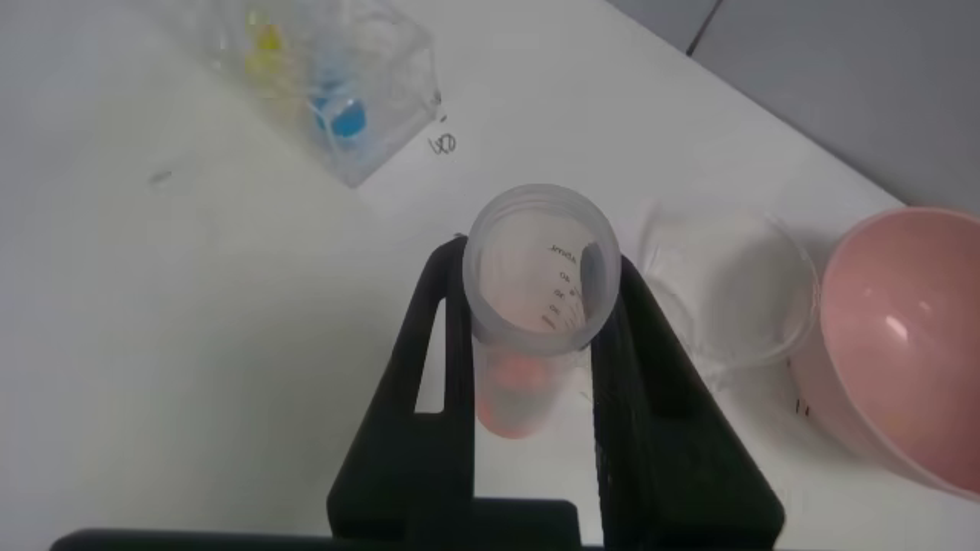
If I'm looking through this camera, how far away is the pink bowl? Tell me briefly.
Along the camera's viewing axis, the pink bowl is 30.0 centimeters out.
